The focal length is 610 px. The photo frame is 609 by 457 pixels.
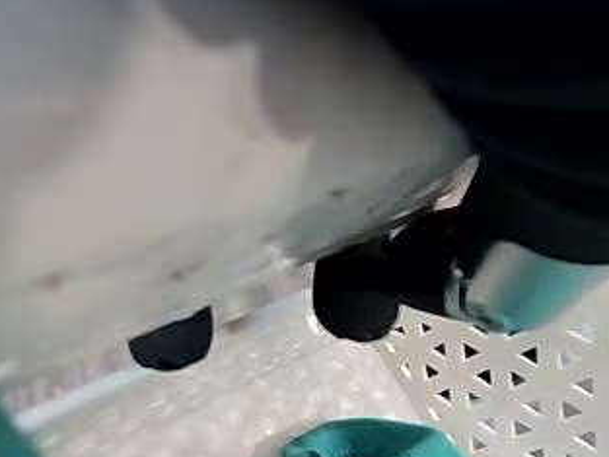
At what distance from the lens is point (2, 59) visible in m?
0.053

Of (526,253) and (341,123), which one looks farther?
(526,253)

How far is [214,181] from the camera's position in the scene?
0.071m

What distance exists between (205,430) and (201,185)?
0.173 metres

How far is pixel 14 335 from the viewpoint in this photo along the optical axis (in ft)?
0.228

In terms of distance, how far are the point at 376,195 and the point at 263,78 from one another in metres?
0.029

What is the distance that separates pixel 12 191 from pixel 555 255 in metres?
0.080

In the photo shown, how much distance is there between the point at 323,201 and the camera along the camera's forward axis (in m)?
0.082

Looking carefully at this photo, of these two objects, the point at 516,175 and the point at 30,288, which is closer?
the point at 30,288

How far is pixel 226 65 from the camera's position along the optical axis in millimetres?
63

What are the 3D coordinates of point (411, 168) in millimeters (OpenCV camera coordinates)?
(14, -8, 84)

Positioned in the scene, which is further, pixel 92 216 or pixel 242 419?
pixel 242 419

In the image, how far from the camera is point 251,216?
78 mm

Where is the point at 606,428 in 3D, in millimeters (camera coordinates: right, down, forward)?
(97, 66, 211)

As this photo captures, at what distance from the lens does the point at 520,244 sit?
0.101 m

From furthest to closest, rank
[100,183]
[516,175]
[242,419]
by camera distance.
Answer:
[242,419] → [516,175] → [100,183]

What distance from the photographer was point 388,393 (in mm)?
269

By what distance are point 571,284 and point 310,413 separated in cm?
15.1

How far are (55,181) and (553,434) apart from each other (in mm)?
217

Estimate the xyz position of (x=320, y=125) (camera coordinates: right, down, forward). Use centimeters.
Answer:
(0.2, -1.2, 7.4)

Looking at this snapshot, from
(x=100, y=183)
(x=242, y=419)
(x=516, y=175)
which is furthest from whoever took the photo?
(x=242, y=419)

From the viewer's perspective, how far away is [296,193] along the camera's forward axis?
0.254ft

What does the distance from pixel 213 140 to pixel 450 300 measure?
67 mm
